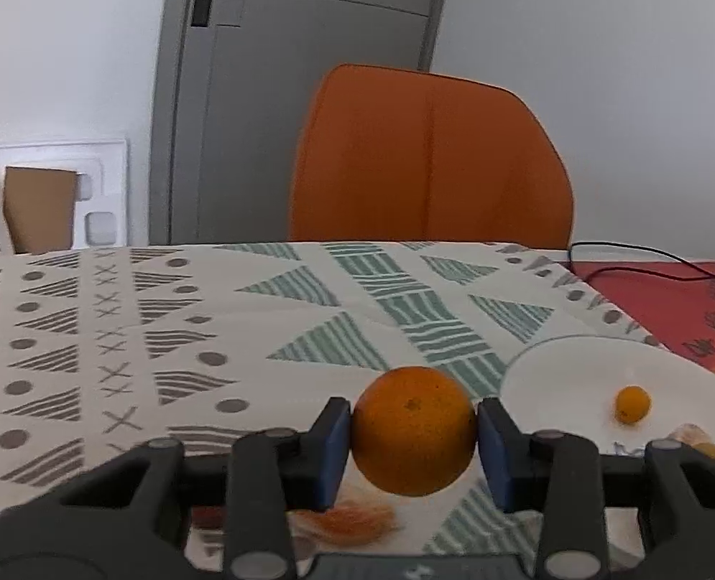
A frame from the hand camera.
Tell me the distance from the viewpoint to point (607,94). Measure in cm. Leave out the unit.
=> 101.5
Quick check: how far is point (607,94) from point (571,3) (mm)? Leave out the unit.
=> 270
